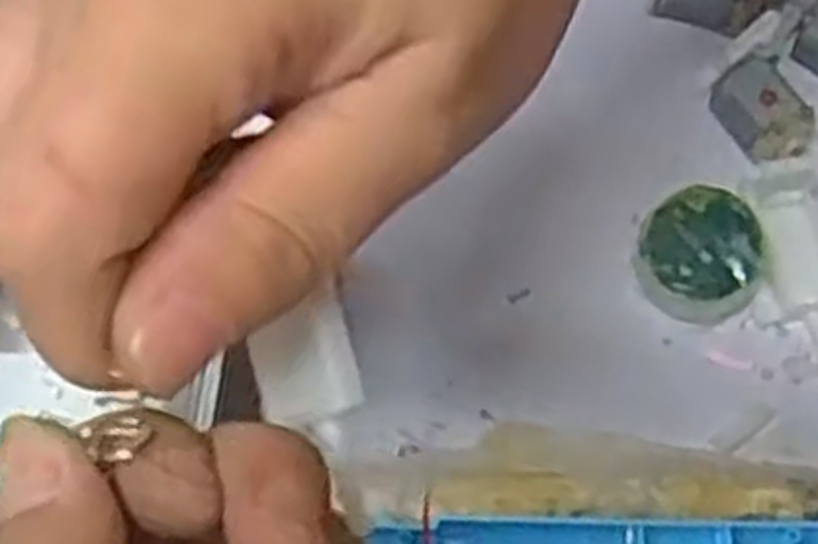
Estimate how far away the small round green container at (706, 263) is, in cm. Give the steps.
Edge pixels: (699, 184), (700, 325)
True span ≈ 3.8 cm
Apparent span = √((700 - 699)² + (325 - 184)²) = 141 px
Focal length ≈ 1310 px
Distance from the camera = focal length · true span / apparent span = 1310 · 3.8 / 141 = 35.3 cm
